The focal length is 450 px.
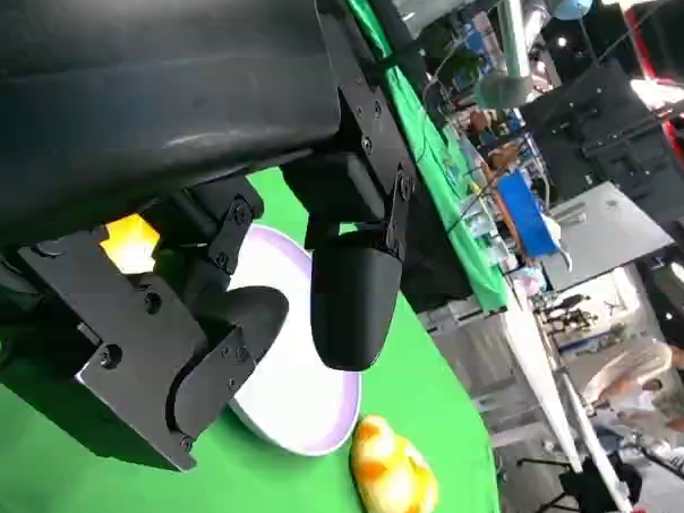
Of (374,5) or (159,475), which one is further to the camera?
(374,5)

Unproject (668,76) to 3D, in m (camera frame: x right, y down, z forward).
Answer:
(3.535, -1.959, 4.722)

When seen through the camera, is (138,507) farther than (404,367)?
No

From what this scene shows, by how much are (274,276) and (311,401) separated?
11.4 cm

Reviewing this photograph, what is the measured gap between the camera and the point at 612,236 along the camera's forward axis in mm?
1394

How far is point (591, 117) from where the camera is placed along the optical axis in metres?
2.181

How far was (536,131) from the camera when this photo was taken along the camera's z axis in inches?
90.96

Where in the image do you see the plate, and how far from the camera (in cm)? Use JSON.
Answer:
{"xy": [292, 411], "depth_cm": 35.4}

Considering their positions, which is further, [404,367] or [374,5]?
[374,5]

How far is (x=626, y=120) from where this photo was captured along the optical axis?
209.9cm

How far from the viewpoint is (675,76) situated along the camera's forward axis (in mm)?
4644

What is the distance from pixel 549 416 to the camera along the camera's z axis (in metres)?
1.407

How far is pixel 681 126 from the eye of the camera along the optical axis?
480.0 centimetres

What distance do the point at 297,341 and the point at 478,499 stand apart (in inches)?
16.57

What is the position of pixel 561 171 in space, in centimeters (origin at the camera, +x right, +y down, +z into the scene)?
(111.2, -43.3, 223.9)

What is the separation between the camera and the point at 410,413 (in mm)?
557

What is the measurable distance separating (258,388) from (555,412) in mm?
1491

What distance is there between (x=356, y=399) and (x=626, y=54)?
593.9 cm
